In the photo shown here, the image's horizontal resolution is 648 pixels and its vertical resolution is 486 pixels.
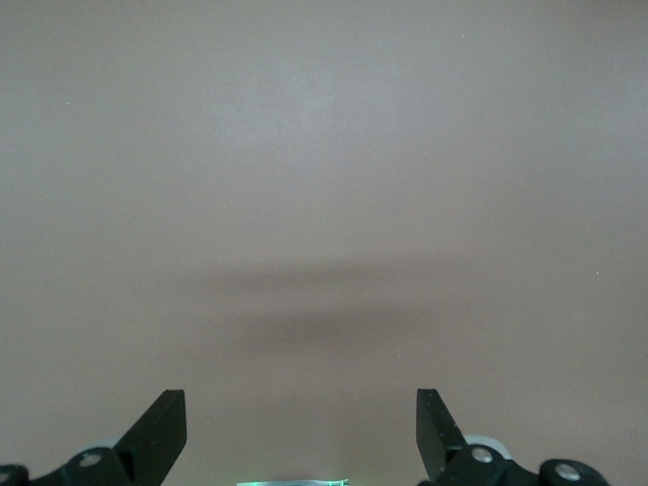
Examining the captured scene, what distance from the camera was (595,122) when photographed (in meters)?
0.580

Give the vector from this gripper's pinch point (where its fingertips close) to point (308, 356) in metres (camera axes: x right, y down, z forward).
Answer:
(-0.020, 0.115, 0.472)

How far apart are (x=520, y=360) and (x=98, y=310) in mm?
687

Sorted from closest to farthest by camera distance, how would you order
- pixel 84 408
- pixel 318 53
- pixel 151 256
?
pixel 318 53 < pixel 151 256 < pixel 84 408

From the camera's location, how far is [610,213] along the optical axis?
0.606 meters

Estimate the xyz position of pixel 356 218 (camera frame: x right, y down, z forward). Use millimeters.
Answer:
(45, -44, 597)

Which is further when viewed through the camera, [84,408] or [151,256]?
[84,408]

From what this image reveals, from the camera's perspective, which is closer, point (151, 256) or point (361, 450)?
point (151, 256)

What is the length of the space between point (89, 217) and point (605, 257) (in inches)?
31.65

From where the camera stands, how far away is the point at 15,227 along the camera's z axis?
584 mm

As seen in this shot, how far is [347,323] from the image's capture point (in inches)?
24.69

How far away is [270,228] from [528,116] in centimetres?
41.7

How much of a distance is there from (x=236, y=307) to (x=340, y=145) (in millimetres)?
296

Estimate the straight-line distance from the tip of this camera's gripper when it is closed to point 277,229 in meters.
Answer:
0.446

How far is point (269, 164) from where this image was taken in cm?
57.8

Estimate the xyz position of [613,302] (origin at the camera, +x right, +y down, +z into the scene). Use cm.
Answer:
(46.6, 8.9, 63.4)

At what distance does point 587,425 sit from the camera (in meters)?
0.673

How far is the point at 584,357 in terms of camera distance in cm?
65.0

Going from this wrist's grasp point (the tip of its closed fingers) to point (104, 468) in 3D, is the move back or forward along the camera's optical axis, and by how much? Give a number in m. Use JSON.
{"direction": "back", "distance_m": 0.063}

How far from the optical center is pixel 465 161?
0.586 m

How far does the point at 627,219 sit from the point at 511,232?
0.184 metres

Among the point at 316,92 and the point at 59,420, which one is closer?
the point at 316,92

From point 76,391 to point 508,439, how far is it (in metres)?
0.733

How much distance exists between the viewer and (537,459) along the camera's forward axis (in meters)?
0.683

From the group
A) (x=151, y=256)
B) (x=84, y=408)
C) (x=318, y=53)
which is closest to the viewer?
(x=318, y=53)

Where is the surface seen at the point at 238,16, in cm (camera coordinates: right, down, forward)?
(-12.3, -32.0, 54.0)

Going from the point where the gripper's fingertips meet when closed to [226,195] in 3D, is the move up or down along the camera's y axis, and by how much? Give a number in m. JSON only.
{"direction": "up", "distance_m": 0.139}
